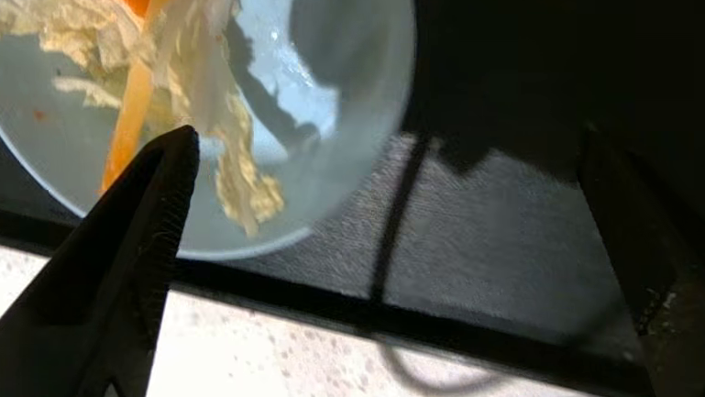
- Depth of pixel (329, 358) from the viewer? In inches, please.
- 8.7 inches.
- Next: pixel (277, 253) or pixel (77, 39), which is closer to the camera?
- Pixel (77, 39).
- Checking: how far is pixel (498, 116) from my camera right now? In inches, please.
- 7.0 inches.
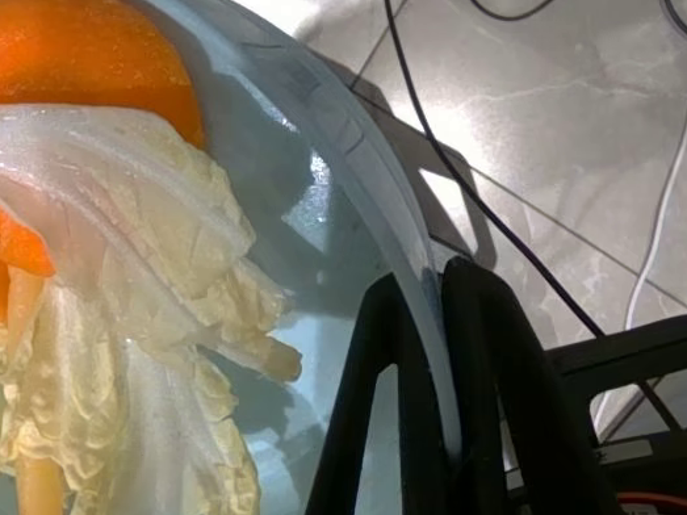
- Depth of pixel (589, 223) from the viewer? In inches, please.
- 41.9 inches.
- Checking: how far is pixel (460, 46) from my camera right now? In inches, please.
- 39.2 inches.
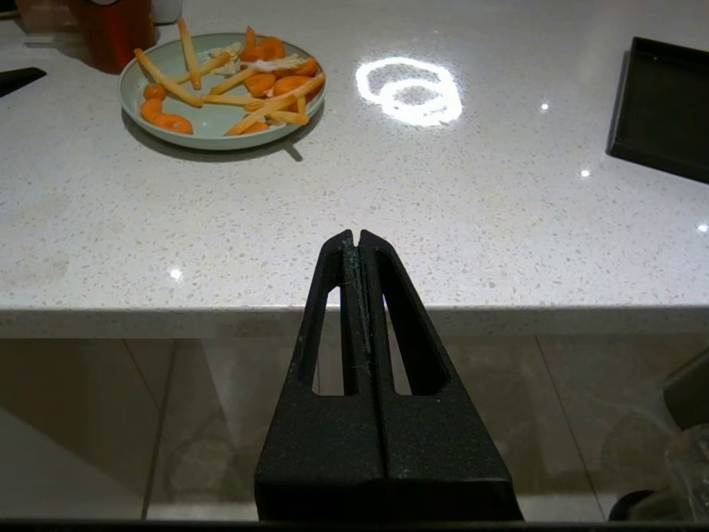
- Depth of pixel (701, 48) from the viewer? In inches, please.
- 25.1 inches.
- Checking: how far is pixel (233, 403) from my camera right now? In inches, please.
- 45.5 inches.
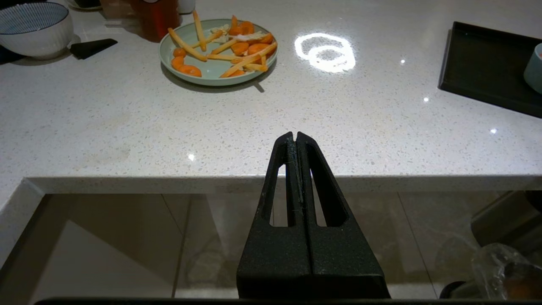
- Depth of pixel (487, 68) from the viewer? In inches, please.
- 19.1 inches.
- Checking: how far is pixel (71, 41) from my camera right now? In inches, please.
- 19.3 inches.
